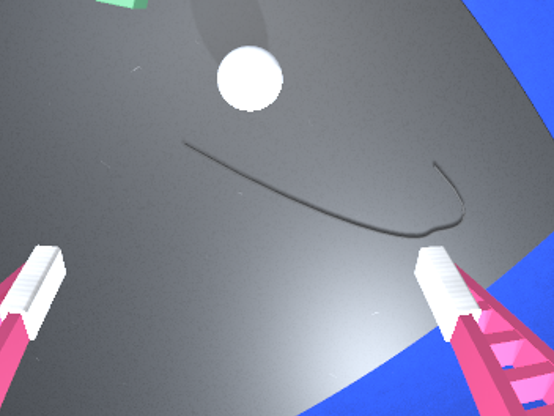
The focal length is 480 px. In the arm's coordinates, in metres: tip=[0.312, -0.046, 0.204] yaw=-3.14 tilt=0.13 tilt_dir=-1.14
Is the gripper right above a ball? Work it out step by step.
Ball: pixel (249, 78)
Spot straight below the gripper: (259, 84)
Error right in the picture ≈ -0.008 m
Error up in the picture ≈ 0.005 m
Picture right, in the arm's axes = (cos(yaw), sin(yaw)) = (cos(-3.14), sin(-3.14)) = (-1.000, -0.002)
Picture up, in the arm's axes = (-sin(yaw), cos(yaw)) = (0.002, -1.000)
Move = error right × picture right + error up × picture up = -0.008 × (-1.000, -0.002) + 0.005 × (0.002, -1.000) = (0.008, -0.005) m
Goal = tip + move = (0.312, -0.046) + (0.008, -0.005) = (0.320, -0.051) m
Distance to move = √(0.008² + (-0.005)²) = 0.009 m
Lined up (within 0.02 m)? 0.009 < 0.02, so yes
